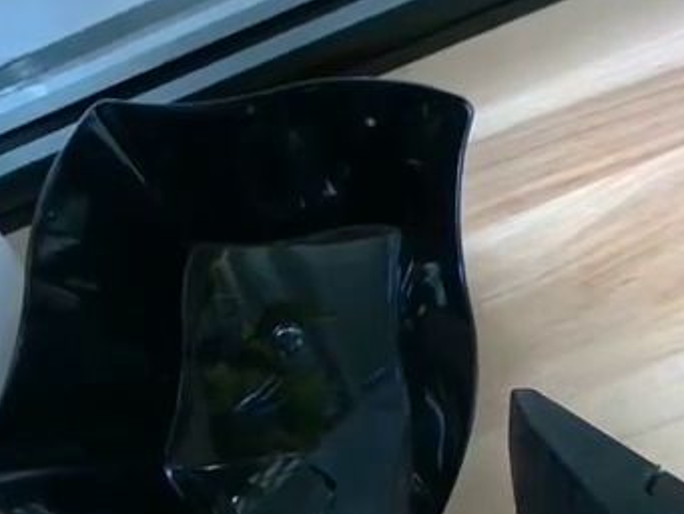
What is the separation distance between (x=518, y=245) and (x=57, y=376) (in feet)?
0.33

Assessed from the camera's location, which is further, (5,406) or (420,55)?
(420,55)

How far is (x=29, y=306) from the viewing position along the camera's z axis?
0.13 meters

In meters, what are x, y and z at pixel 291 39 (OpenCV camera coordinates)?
(-0.012, -0.054, 0.168)

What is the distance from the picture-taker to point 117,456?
0.459 feet

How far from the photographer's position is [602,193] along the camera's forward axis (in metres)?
0.14

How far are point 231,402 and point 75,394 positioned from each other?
3.2 cm

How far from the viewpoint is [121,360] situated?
14.5cm

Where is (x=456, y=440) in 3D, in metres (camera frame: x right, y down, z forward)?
(0.022, 0.036, 0.122)

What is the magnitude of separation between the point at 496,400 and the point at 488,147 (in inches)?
2.44

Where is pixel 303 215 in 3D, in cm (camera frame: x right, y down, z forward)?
(-0.9, -0.9, 15.6)

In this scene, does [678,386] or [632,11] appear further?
[632,11]

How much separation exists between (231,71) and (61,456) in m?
0.10

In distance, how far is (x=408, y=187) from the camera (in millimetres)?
142

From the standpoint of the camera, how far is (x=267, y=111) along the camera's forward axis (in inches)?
5.54

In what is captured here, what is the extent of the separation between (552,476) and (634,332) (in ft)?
0.21

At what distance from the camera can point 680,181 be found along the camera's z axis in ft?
0.46

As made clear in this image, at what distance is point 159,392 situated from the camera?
151 mm

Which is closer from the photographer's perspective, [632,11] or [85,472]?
[85,472]

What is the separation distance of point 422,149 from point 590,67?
56mm

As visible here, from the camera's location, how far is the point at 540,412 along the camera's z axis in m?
0.09
